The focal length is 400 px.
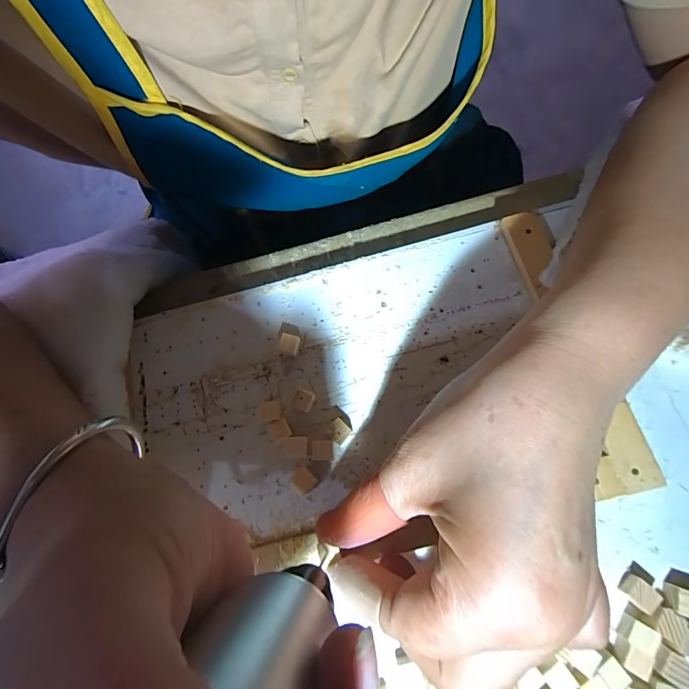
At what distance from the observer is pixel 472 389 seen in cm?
14.9

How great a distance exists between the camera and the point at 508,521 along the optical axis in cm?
12.3

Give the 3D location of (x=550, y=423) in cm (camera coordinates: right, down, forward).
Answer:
(6.7, 2.6, 13.2)

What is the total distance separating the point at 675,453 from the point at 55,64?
33.5 cm

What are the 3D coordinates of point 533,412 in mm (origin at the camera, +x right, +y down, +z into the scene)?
(63, 23, 134)

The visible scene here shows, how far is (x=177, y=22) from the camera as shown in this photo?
0.16 meters

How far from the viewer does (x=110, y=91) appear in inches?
6.97

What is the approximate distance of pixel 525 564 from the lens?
0.12 meters

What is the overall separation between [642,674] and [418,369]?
0.507 feet

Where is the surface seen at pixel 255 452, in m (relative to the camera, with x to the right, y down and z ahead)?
(-0.048, 0.058, 0.214)

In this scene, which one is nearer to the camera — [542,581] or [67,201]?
[542,581]

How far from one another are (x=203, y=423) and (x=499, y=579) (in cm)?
16.3

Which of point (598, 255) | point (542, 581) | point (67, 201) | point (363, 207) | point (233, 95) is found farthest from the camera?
point (67, 201)

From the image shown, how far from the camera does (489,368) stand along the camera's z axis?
150mm

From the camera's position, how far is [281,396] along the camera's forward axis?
0.22m

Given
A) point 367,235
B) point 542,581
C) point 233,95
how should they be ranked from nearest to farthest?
point 542,581, point 233,95, point 367,235

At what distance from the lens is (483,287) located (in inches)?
8.97

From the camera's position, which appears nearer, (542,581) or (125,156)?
(542,581)

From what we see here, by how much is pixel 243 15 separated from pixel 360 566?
9.40 inches

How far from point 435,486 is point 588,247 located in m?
0.12

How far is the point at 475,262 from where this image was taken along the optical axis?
234 mm

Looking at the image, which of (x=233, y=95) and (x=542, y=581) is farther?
(x=233, y=95)

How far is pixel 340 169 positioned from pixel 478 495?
165 millimetres
